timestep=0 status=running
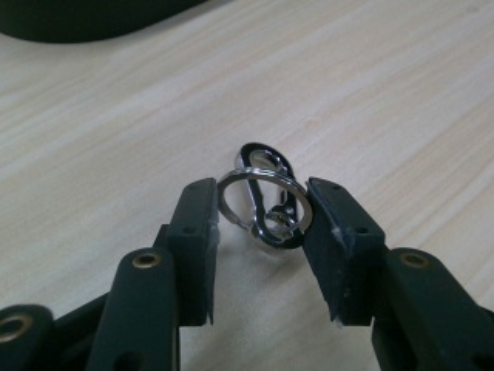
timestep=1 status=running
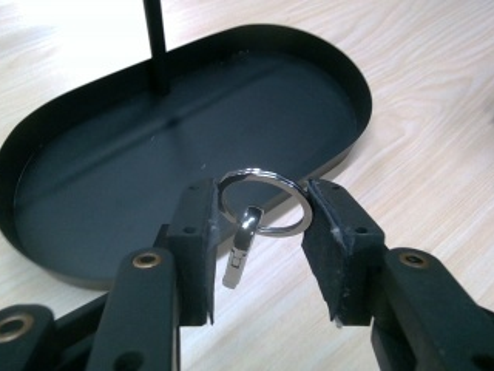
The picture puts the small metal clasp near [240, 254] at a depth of 11.9 centimeters.
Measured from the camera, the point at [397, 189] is 27.5 centimeters away.
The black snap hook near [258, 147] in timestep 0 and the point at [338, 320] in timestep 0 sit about 6.7 centimeters from each other.
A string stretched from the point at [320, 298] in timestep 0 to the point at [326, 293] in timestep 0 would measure 3.5 centimeters.
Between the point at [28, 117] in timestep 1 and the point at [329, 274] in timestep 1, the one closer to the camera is the point at [329, 274] in timestep 1.
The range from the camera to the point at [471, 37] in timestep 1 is 39.6 centimeters.
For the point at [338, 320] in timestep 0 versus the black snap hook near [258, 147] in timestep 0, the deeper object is the black snap hook near [258, 147] in timestep 0.
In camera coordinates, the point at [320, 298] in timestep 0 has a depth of 11.9 centimeters.
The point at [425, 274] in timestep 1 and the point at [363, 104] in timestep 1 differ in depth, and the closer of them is the point at [425, 274] in timestep 1.
